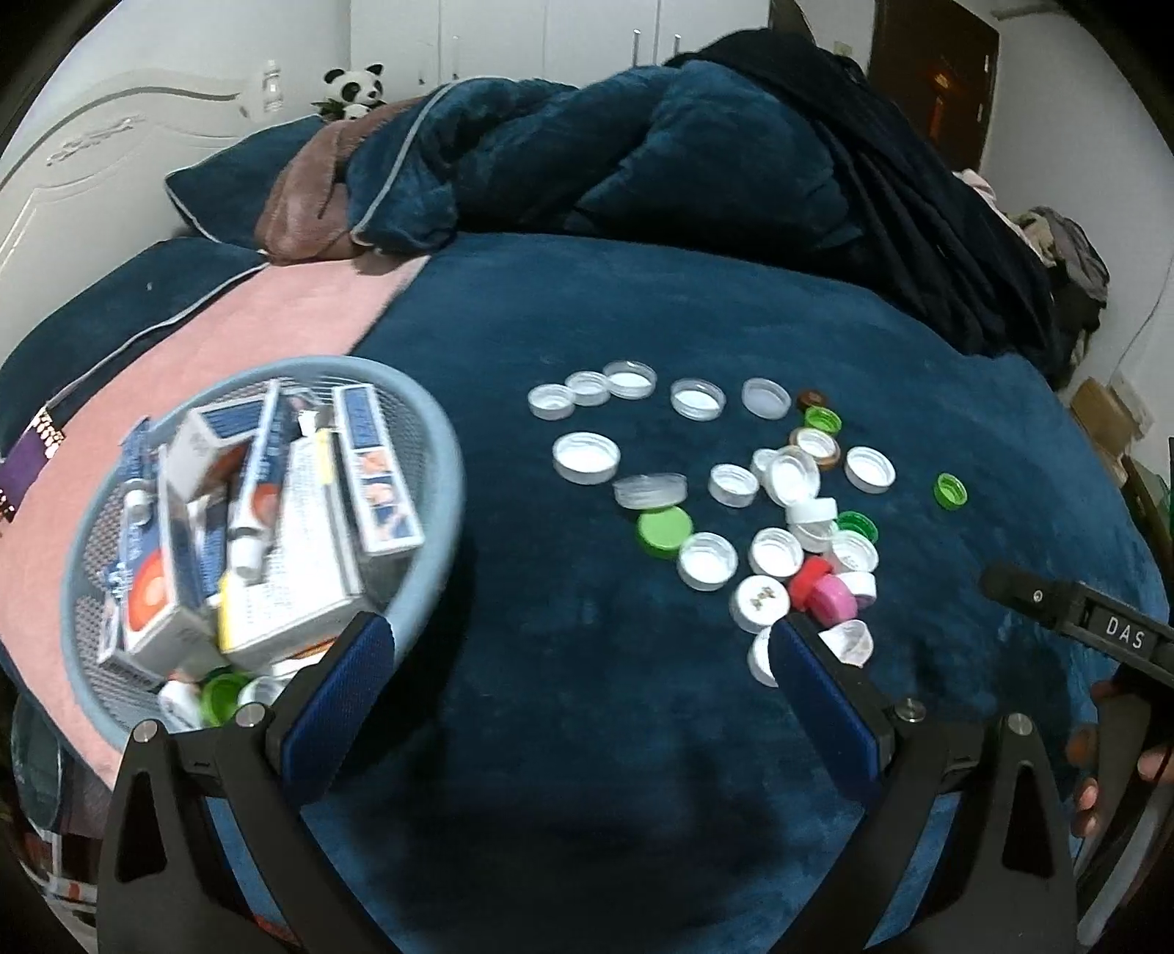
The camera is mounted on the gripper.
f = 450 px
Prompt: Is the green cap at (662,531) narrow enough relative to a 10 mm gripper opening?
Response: no

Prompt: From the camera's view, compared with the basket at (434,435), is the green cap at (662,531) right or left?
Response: right

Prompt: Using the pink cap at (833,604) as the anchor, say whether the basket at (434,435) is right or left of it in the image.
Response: left

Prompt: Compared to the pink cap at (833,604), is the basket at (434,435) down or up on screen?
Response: up

